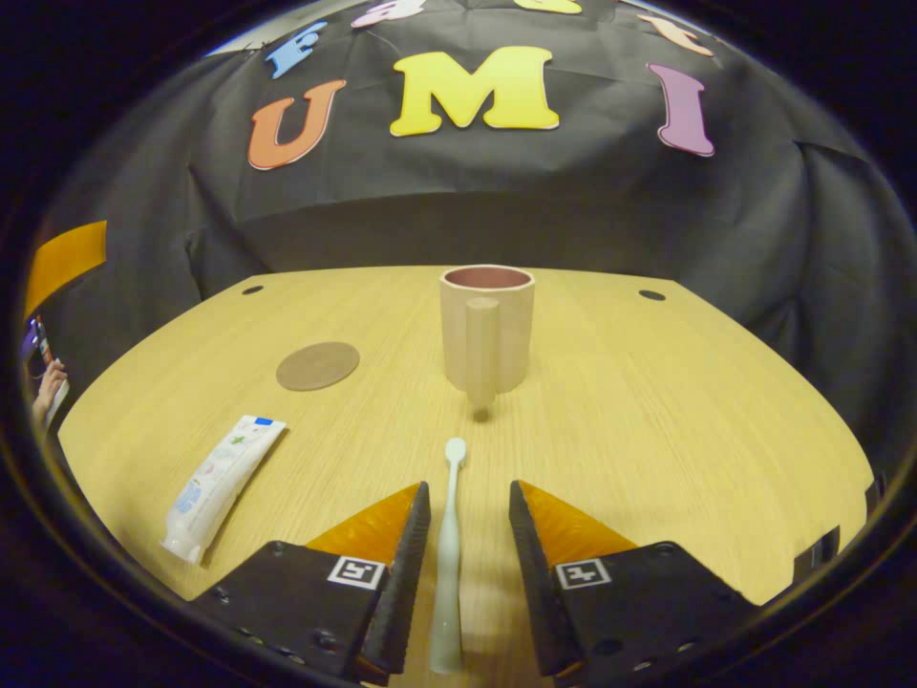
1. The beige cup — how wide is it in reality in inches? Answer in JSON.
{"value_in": 2.8}
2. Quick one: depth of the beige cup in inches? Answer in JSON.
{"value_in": 8.1}
